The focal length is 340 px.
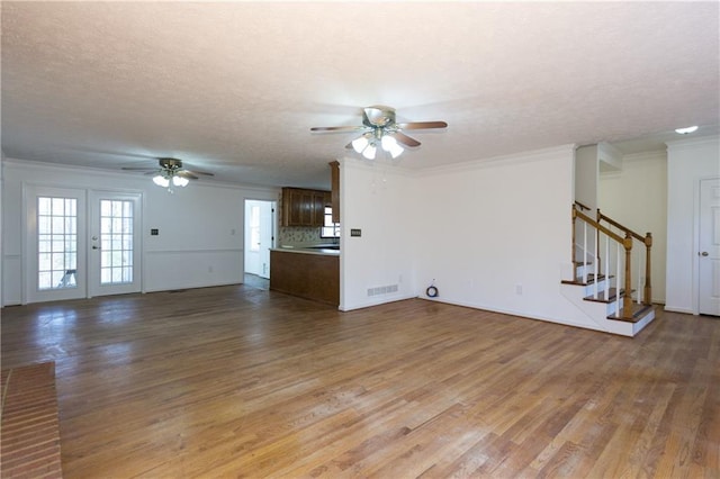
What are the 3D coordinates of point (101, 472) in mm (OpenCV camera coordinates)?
(-1327, 1200, 1729)

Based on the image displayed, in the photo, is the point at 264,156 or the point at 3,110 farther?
the point at 264,156

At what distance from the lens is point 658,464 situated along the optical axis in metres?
1.80

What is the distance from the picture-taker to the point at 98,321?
4.60 m

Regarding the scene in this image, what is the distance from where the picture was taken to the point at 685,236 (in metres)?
4.98

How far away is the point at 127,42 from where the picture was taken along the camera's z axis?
1.98 m

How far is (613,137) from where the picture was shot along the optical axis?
4031 millimetres

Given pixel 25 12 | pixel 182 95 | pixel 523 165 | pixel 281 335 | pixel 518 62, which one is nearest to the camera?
pixel 25 12

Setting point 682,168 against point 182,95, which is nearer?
point 182,95

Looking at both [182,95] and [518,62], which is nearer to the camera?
[518,62]

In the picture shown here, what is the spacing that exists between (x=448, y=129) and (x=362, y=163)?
1931 mm

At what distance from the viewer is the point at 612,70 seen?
2.32 metres

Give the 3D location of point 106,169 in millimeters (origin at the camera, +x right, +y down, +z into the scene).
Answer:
(-4615, -1279, 6121)

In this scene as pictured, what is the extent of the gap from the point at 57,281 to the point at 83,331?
8.51 feet

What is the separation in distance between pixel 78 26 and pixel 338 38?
1.41m

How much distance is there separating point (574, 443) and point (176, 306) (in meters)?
5.60

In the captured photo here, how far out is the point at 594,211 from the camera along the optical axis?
188 inches

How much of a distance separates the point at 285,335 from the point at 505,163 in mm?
3952

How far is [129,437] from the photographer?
6.65 ft

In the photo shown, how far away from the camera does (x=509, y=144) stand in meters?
4.34

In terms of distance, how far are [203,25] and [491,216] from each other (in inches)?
180

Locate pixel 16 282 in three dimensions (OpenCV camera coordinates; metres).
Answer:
(-5.60, 0.71, 5.48)

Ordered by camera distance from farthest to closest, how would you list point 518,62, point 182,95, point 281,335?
point 281,335
point 182,95
point 518,62
